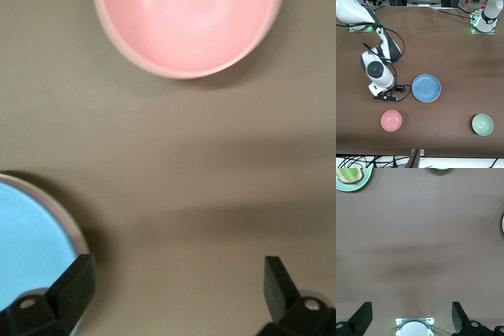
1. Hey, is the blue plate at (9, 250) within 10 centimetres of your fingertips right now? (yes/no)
No
